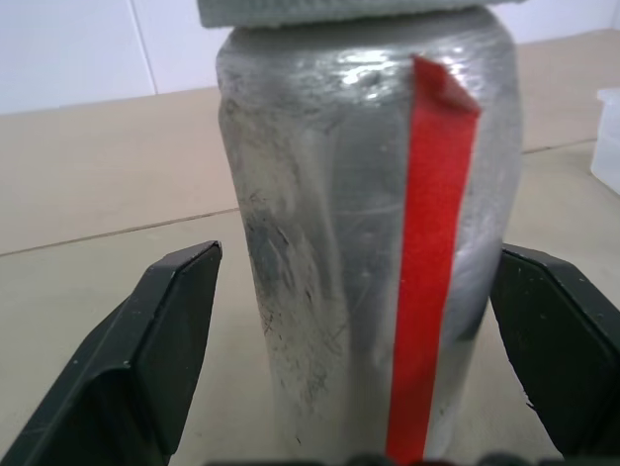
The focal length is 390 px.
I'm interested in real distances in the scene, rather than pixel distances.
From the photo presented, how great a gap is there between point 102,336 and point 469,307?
6.3 cm

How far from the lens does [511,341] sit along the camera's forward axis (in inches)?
3.14

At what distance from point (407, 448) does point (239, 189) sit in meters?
0.063

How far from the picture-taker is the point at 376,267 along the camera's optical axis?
0.201 ft

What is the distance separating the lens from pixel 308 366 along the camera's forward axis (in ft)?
0.267

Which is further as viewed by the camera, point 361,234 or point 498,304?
point 498,304

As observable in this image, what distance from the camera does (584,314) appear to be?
62mm

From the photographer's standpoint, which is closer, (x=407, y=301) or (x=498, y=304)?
(x=407, y=301)

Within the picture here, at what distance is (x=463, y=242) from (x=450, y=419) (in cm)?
5.3

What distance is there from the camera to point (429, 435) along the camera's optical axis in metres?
0.081

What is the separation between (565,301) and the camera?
0.066m

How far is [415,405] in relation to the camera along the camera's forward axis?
7.3 centimetres

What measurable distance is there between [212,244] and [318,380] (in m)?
0.042

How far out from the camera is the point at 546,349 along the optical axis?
2.74 inches

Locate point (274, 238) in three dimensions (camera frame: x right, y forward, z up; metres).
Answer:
(-0.006, 0.072, -0.001)

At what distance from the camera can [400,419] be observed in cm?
7.4

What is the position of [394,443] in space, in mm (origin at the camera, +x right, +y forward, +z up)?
(17, 76, -42)

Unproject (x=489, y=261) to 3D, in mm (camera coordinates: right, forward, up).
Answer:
(32, 68, -5)

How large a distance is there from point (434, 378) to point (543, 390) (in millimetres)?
20

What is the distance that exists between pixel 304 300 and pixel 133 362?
31 millimetres

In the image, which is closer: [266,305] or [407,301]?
[407,301]
